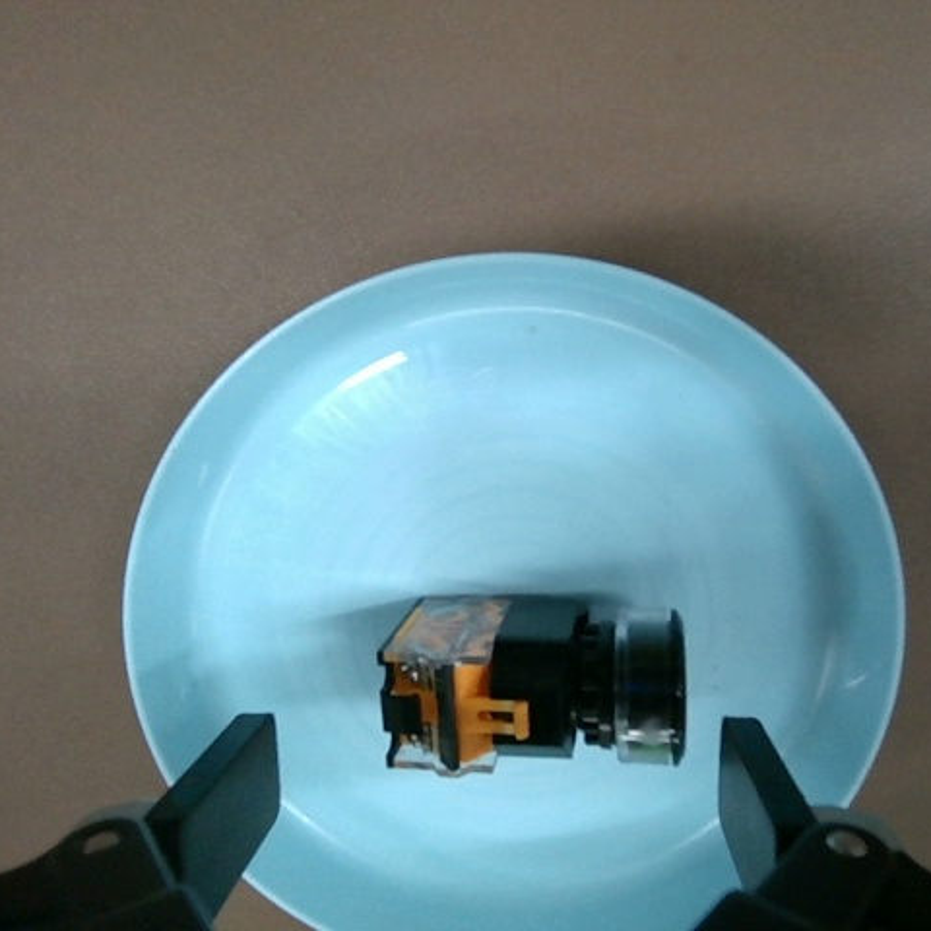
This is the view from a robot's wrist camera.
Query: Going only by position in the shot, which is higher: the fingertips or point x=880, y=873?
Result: the fingertips
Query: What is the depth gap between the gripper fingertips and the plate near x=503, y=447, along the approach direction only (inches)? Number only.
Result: 0.9
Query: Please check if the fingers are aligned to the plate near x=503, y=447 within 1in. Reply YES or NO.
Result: NO
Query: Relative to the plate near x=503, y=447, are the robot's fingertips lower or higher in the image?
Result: lower
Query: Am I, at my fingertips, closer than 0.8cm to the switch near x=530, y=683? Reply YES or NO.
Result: NO
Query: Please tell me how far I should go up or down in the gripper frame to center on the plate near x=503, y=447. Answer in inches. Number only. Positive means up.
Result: 2.6
